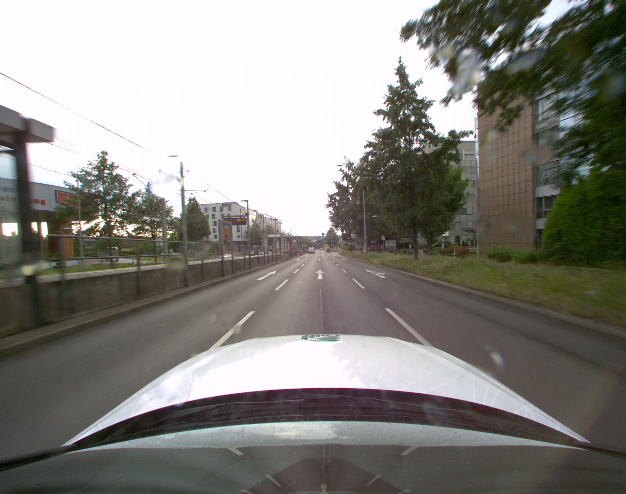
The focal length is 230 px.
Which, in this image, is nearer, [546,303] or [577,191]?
[546,303]

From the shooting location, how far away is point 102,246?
94.6 ft

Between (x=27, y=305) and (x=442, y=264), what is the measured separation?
12.8 m

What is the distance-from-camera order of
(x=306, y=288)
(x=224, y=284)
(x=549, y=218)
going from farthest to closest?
1. (x=549, y=218)
2. (x=224, y=284)
3. (x=306, y=288)

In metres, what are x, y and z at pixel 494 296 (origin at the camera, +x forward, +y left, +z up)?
(6.60, -5.00, -1.43)

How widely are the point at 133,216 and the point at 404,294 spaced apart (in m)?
35.8

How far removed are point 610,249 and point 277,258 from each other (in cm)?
2562

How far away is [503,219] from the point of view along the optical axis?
1174 inches

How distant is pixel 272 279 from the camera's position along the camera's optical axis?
11851 mm

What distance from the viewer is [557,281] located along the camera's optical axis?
6303mm

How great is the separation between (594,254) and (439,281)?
7875 millimetres

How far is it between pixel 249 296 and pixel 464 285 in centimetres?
735

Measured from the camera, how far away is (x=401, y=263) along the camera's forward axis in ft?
55.0

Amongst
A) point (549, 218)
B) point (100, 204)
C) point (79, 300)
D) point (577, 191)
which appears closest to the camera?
point (79, 300)

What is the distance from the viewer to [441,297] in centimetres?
690

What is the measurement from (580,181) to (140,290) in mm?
20300

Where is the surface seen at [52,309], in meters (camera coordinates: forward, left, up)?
(4.59, 5.19, -1.23)

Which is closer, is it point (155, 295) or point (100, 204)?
point (155, 295)

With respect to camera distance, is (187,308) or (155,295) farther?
(155,295)

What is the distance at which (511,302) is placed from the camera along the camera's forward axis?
6.02m

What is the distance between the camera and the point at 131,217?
30531mm

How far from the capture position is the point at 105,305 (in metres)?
5.72

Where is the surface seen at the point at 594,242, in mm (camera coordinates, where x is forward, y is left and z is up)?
(10538, -12470, 140)
